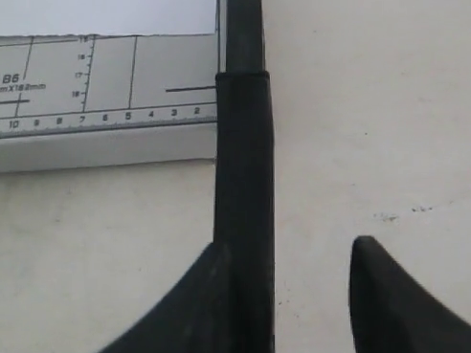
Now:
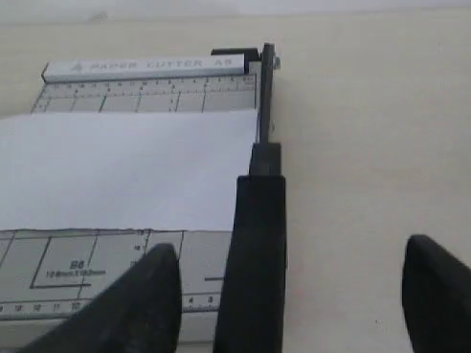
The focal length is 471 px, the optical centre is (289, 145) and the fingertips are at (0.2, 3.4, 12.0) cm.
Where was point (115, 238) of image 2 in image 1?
[53, 47]
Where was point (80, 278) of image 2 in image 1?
[17, 94]
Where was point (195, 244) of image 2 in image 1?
[153, 52]
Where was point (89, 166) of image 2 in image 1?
out of view
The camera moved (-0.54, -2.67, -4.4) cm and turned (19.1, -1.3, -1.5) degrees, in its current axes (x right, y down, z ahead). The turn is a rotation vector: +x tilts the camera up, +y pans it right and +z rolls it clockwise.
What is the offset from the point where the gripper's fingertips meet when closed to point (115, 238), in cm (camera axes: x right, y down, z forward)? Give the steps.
In image 1: (53, 47)
Lens distortion: small
Without the rotation = (53, 47) rotated by (-19.1, 1.3, 1.5) degrees = (70, 200)
Parallax in x = 70 - 115 = -45 px
Pixels from centre = 70 - 289 = -219 px
Depth = (focal length * move right - pixels from centre * move ahead) / parallax = (471 * (-0.54) - (-219) * (-4.4)) / (-45) = (-254.34 - 963.6) / (-45) = -1217.94 / (-45) = 27.1 cm
Right of the camera = (x - centre x) * depth / focal length = (115 - 289) * 27.1 / 471 = -10.0 cm
Down from the camera = (y - centre y) * depth / focal length = (238 - 145) * 27.1 / 471 = 5.4 cm
Offset = (right, down, depth) - fingertips = (-10.0, 5.4, 27.1) - (0.2, 3.4, 12.0) = (-10.2, 2.0, 15.1) cm
Between the fingers? no
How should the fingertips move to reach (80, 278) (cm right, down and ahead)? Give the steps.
In image 1: (17, 94)
Lens distortion: small
Without the rotation = (17, 94) rotated by (-19.1, 1.3, 1.5) degrees = (26, 246)
Parallax in x = 26 - 80 = -54 px
Pixels from centre = 26 - 289 = -263 px
Depth = (focal length * move right - pixels from centre * move ahead) / parallax = (471 * (-0.54) - (-263) * (-4.4)) / (-54) = (-254.34 - 1157.2) / (-54) = -1411.54 / (-54) = 26.1 cm
Right of the camera = (x - centre x) * depth / focal length = (80 - 289) * 26.1 / 471 = -11.6 cm
Down from the camera = (y - centre y) * depth / focal length = (278 - 145) * 26.1 / 471 = 7.4 cm
Offset = (right, down, depth) - fingertips = (-11.6, 7.4, 26.1) - (0.2, 3.4, 12.0) = (-11.8, 4.0, 14.1) cm
Between the fingers? no
